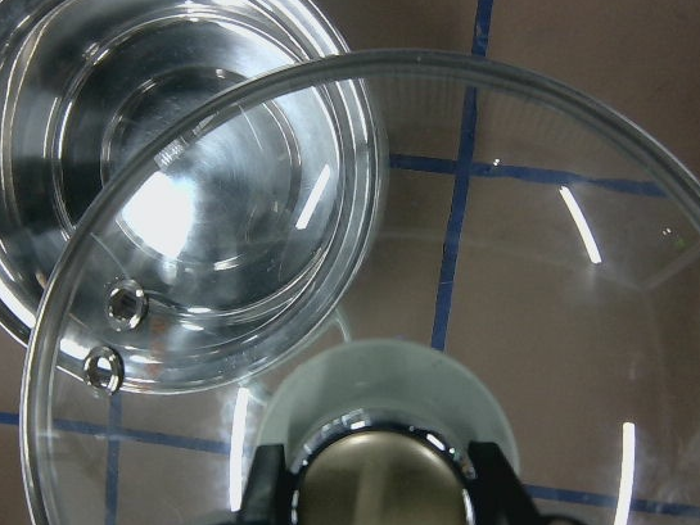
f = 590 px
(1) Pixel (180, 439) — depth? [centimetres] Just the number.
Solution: 38.4
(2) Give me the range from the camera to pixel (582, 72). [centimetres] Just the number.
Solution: 40.5
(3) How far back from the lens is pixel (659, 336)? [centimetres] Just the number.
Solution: 42.0
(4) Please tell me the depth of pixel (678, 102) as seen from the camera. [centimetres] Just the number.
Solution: 40.5
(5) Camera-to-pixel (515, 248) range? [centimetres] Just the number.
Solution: 42.8
